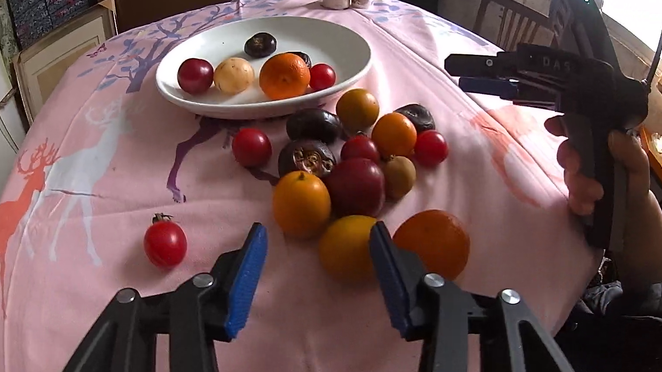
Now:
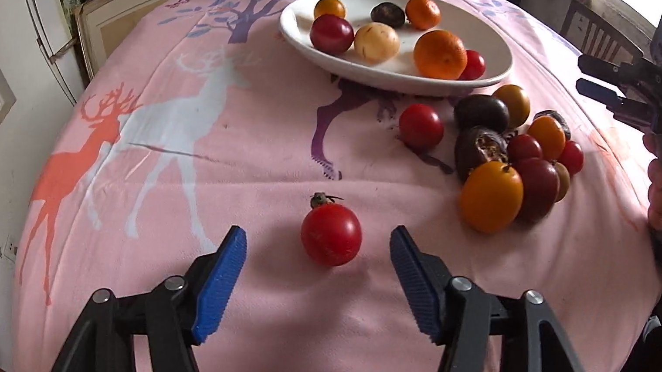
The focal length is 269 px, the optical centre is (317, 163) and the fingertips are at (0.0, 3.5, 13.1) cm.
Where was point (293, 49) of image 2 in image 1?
[162, 96]
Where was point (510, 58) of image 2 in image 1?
[367, 62]
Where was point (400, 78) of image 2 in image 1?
[239, 107]
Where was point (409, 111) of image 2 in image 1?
[238, 136]
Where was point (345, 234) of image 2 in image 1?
[169, 244]
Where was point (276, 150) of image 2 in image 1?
[145, 184]
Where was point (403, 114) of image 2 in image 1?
[234, 140]
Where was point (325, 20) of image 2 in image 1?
[188, 65]
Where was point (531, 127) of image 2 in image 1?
[375, 127]
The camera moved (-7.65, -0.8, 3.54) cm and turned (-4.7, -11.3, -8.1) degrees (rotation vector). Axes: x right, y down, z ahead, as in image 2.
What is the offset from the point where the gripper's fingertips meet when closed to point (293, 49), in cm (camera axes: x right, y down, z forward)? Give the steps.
In image 1: (162, 96)
Lens distortion: too large to triangulate
Depth ≈ 27.0 cm
Right of the camera ≈ -2.5 cm
Down from the camera ≈ -12.3 cm
From the fingertips = (right, down, depth) - fingertips = (-2.5, -12.3, 27.0) - (0.0, 3.5, 13.1) = (-2.5, -15.8, 13.9) cm
Between the fingers? no
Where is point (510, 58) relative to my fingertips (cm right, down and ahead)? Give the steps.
In image 1: (367, 62)
Lens distortion: too large to triangulate
Depth ≈ 20.2 cm
Right of the camera ≈ 19.4 cm
Down from the camera ≈ -10.6 cm
From the fingertips = (right, down, depth) - fingertips = (19.4, -10.6, 20.2) - (0.0, 3.5, 13.1) = (19.4, -14.1, 7.1) cm
Between the fingers? no
